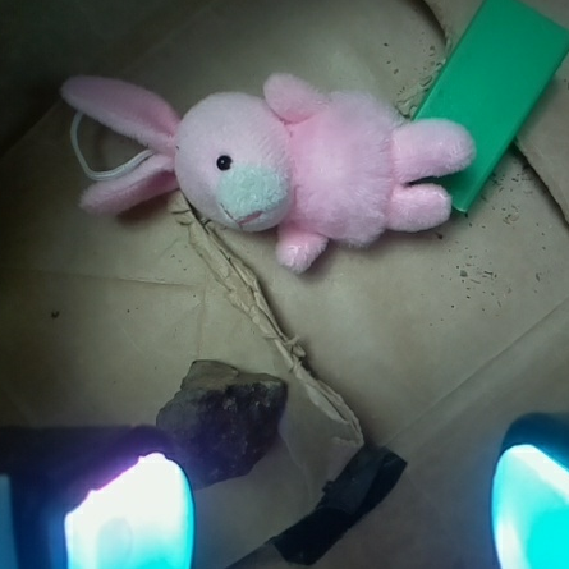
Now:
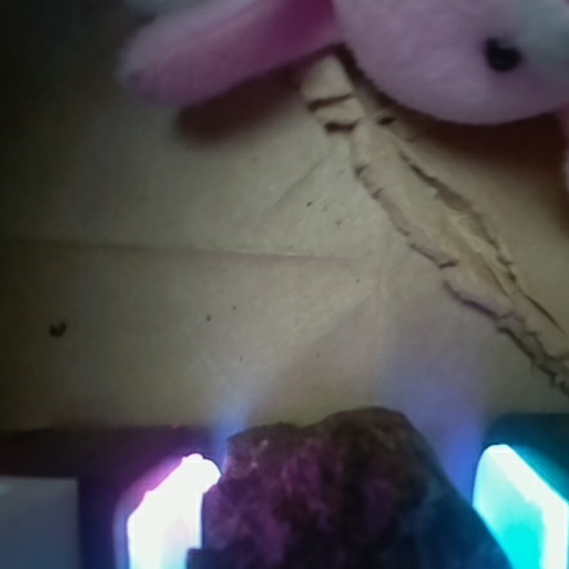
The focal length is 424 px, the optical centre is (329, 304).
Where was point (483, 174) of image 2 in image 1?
[256, 248]
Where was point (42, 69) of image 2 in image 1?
[43, 184]
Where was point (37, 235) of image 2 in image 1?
[43, 268]
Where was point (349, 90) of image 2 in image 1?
[187, 208]
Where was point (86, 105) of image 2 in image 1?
[67, 205]
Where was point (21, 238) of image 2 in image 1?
[35, 269]
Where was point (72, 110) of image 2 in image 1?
[59, 207]
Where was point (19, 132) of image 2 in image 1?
[33, 215]
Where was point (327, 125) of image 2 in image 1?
[180, 222]
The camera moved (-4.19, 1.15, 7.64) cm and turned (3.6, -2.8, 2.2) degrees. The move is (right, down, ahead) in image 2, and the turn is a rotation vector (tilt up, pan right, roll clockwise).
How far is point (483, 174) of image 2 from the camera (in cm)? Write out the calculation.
Same point in image 1: (256, 248)
Lens distortion: small
Corrected for the turn = (256, 248) rotated by (-3.6, 2.8, -2.2) degrees = (276, 278)
Parallax in x = 276 - 483 = -207 px
Pixels from centre = 276 - 329 = -53 px
Depth = (focal length · move right - pixels from centre · move ahead) / parallax = (424 · (-4.19) - (-53) · 7.64) / (-207) = (-1776.56 - (-404.92)) / (-207) = -1371.64 / (-207) = 6.6 cm
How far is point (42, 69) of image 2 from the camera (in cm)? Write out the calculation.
Same point in image 1: (43, 184)
Lens distortion: too large to triangulate
Depth by eye ≈ 6.6 cm
